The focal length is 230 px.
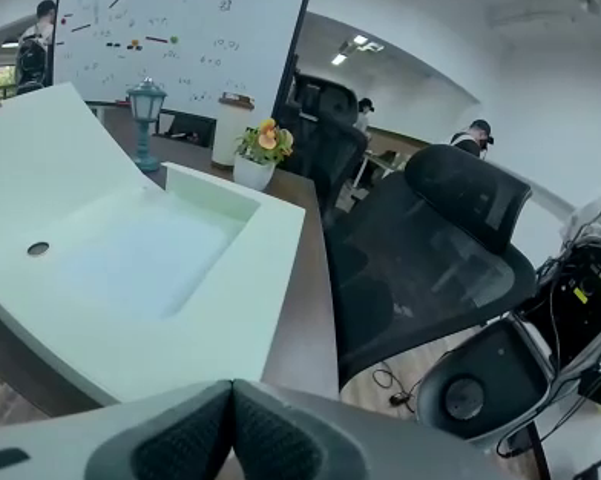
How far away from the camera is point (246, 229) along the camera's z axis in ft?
0.735

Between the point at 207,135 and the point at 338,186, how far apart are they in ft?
5.477

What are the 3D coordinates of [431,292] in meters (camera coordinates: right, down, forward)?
(0.285, 0.103, 0.489)

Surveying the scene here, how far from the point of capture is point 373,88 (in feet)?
13.787

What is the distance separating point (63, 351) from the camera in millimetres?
66

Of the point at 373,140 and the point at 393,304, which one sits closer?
the point at 393,304

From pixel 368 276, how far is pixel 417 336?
7.45 inches

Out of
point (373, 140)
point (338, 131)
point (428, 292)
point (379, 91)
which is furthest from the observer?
point (373, 140)

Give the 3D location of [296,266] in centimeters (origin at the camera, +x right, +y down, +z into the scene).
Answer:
(-0.5, 3.5, 32.1)

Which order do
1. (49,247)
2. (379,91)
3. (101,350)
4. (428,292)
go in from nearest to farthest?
(101,350) → (49,247) → (428,292) → (379,91)

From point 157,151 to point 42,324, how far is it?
622 millimetres

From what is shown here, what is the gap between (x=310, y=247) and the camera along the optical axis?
38.5 centimetres

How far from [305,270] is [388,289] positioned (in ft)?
1.020

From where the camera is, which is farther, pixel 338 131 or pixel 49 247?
pixel 338 131

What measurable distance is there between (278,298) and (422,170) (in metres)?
0.629

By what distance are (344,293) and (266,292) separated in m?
0.481

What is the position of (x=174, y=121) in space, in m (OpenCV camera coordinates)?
(-1.265, -1.324, 2.124)

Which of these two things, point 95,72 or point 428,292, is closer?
point 428,292

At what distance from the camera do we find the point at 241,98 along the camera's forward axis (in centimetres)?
50.3

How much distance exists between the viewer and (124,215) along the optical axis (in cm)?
24.9

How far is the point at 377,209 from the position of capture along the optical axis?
70.6cm

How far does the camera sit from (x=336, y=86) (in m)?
0.910

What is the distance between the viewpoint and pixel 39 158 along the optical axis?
0.162 meters
